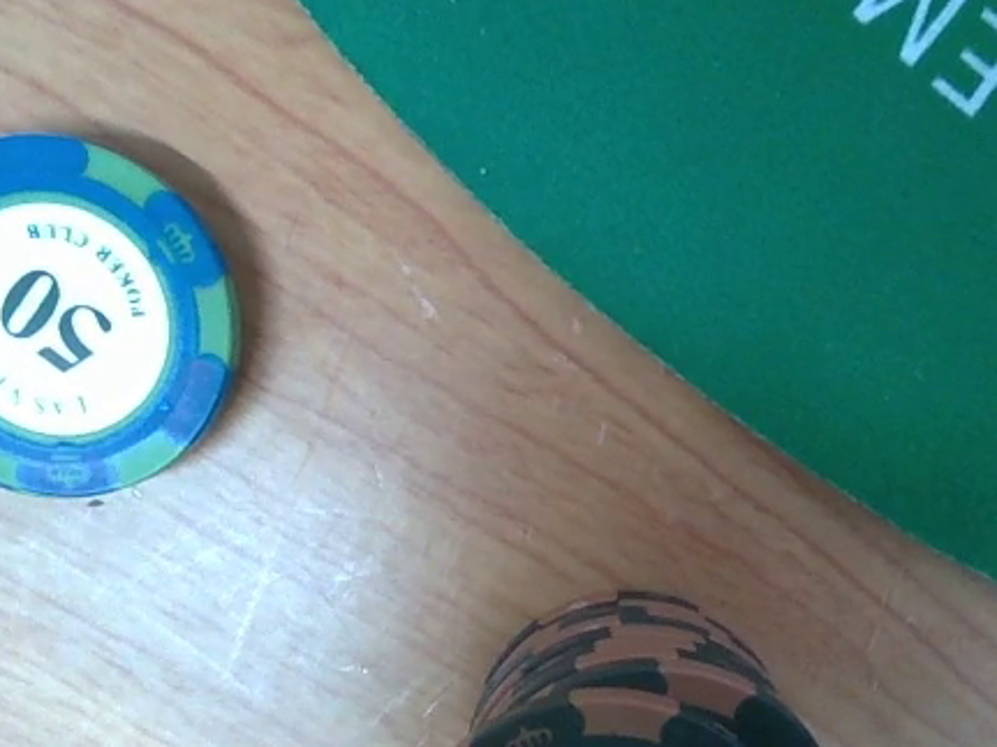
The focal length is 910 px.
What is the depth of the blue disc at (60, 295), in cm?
10.0
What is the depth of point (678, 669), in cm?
8.8
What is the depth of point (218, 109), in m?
0.103
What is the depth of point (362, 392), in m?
0.109
